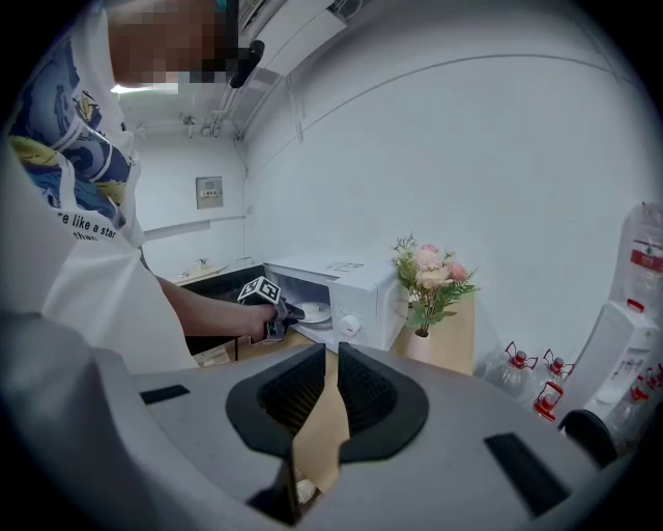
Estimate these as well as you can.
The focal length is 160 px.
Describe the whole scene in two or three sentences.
A wide-angle view over a grey gripper with black jaws shows a person on the left, in a printed white apron, holding a device with a black-and-white marker cube at an open white microwave. A vase of pink and cream flowers stands beside the microwave. On the right, clear bottles with red tops and handles sit near a white water dispenser against a plain white wall.
Range to the spot at (277, 323)? No need to be exact.
36 centimeters
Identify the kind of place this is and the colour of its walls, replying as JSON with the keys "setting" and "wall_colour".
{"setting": "indoor room", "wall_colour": "white"}
Let me know the depth of the spot at (454, 326). No need to be exact.
46 centimeters
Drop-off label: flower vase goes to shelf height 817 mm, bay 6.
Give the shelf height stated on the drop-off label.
817 mm
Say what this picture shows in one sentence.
A person in a white apron reaches a handheld device with a patterned marker cube toward an open white microwave, seen over a dark-jawed gripper.
I'm checking: the spot at (421, 284) further than 60 centimeters from the camera? (Y/N)
N
Determine whether the microwave near (341, 286) is positioned at a distance of less than 40 centimeters from the camera. (Y/N)
Y
